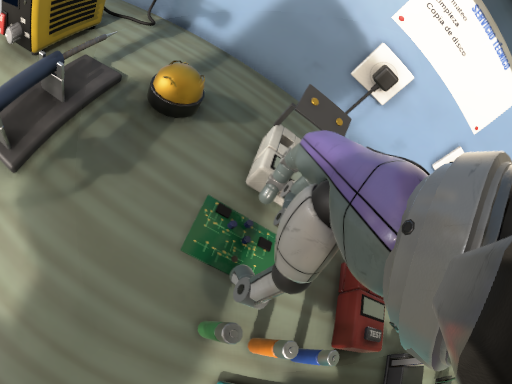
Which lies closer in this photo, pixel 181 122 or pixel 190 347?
pixel 190 347

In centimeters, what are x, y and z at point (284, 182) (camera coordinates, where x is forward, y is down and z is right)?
(19.3, -0.8, 2.4)

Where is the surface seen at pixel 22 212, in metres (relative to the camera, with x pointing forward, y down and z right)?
(0.110, 0.016, -0.177)

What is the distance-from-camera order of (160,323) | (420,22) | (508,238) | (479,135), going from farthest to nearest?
(479,135) → (420,22) → (160,323) → (508,238)

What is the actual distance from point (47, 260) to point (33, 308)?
1.48 inches

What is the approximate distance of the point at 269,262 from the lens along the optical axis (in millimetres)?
209

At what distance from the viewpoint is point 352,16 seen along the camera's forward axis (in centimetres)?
26.8

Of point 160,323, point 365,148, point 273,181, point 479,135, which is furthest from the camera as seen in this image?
point 479,135

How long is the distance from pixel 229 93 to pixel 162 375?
0.331 metres

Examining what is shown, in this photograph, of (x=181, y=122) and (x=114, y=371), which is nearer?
(x=114, y=371)

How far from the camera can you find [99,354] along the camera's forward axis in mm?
102

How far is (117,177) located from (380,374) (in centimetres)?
38.3

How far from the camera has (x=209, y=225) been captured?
0.641 ft

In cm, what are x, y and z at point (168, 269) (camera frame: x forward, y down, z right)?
(16.1, 5.9, -6.7)

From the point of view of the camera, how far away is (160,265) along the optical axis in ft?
0.521

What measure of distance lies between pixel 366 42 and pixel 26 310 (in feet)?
1.681

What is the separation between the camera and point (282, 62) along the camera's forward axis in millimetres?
364

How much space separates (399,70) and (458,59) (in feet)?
0.415

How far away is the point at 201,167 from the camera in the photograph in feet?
0.729

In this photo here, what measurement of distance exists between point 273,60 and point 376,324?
427 millimetres

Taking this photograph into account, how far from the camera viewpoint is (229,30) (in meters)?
0.338

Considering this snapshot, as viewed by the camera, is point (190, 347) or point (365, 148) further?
point (190, 347)

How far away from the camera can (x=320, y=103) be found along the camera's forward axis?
0.837 ft
